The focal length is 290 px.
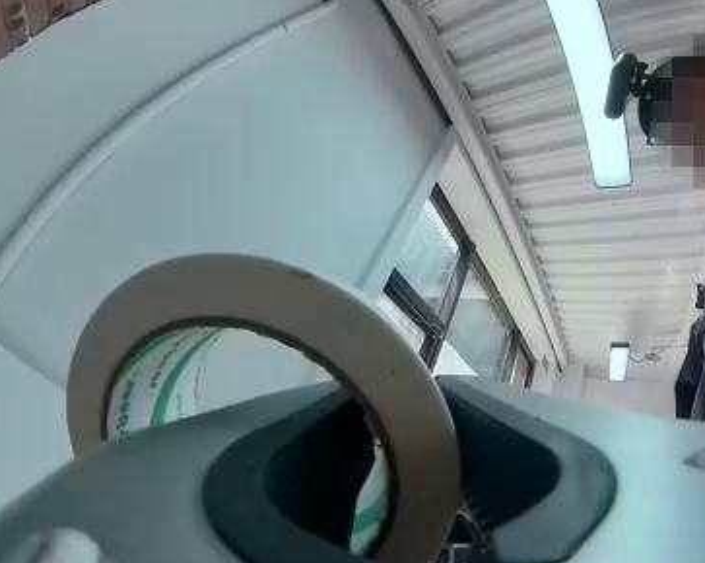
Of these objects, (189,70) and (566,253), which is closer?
(189,70)

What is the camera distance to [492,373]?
9.554 ft

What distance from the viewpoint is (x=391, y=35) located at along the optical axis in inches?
49.18

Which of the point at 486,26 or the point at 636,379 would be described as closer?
the point at 486,26

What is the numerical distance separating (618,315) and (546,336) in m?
0.892

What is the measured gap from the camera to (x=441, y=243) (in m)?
2.141

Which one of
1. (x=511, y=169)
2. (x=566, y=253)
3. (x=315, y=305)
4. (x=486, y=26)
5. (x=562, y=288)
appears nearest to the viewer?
(x=315, y=305)

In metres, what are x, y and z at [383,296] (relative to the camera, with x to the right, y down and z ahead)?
(0.178, 0.087, 1.707)

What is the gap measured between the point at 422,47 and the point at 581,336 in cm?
387.5

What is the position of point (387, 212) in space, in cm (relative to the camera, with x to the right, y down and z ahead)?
(15.3, -30.7, 127.6)

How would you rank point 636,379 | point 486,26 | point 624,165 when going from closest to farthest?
point 624,165 < point 486,26 < point 636,379

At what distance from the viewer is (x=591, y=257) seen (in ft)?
6.925

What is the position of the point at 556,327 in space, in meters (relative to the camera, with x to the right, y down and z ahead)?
(2.474, 0.645, 3.124)

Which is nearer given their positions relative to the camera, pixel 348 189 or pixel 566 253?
pixel 348 189

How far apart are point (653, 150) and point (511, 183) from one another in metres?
1.049

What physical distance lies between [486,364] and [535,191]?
1.779 meters

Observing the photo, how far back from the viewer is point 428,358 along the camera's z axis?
1983mm

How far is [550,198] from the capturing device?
1.891 m

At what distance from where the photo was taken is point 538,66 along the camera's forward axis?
1182 millimetres

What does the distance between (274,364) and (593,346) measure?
13.905 ft

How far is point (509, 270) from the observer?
2.425 m

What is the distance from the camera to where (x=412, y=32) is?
3.972 ft

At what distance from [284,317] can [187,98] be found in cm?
94.1
